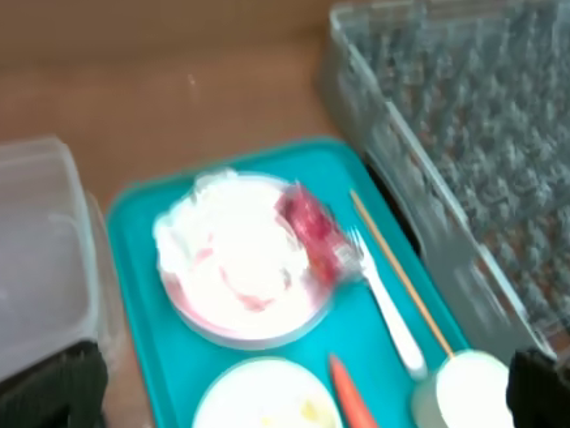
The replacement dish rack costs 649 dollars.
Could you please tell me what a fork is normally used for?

A fork is normally used for picking up and eating food.

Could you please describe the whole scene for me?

A teal tray sits on a brown surface, holding white dishes, a white fork, a thin wooden stick and an orange-red pointed object. A grey rack with rows of prongs stands to the right, and a clear plastic container is on the left. The picture is rather blurry, and dark gripper parts show at the lower corners.

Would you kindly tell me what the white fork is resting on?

The white fork is resting on the teal tray.

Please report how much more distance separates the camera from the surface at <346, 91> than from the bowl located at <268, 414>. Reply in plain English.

Something like 16.3 cm.

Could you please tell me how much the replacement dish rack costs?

The replacement dish rack costs 649 dollars.

